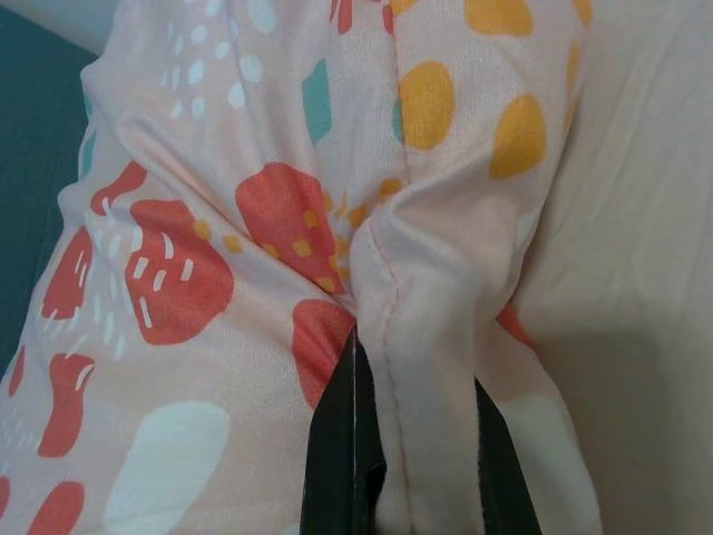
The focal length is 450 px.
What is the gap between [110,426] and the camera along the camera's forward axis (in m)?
0.111

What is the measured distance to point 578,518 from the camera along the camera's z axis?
94 millimetres

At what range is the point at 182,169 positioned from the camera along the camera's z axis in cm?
12.9

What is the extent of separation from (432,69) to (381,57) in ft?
0.035

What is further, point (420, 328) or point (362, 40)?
point (362, 40)

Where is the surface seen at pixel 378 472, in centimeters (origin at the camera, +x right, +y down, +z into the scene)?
(0.3, 3.0, 6.6)

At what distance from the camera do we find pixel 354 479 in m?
0.063

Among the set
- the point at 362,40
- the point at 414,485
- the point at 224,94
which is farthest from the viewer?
the point at 224,94

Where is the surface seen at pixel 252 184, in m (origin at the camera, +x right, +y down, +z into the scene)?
(-0.026, -0.020, 0.115)

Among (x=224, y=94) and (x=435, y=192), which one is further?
(x=224, y=94)

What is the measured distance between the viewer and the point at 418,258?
0.228 feet

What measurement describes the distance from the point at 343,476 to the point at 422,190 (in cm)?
4.5

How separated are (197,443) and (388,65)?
89 millimetres

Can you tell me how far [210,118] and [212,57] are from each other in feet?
0.066

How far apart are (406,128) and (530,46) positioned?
2.8cm

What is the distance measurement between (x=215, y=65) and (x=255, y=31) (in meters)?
0.017

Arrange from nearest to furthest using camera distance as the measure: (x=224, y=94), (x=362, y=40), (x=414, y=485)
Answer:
(x=414, y=485), (x=362, y=40), (x=224, y=94)

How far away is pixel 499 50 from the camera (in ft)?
0.262

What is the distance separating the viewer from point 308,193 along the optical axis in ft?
0.357

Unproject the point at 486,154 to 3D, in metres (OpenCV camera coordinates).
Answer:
(0.022, -0.019, 0.076)

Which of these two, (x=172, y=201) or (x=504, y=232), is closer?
(x=504, y=232)

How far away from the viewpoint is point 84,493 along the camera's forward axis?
0.350 feet

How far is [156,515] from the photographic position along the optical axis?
0.096m
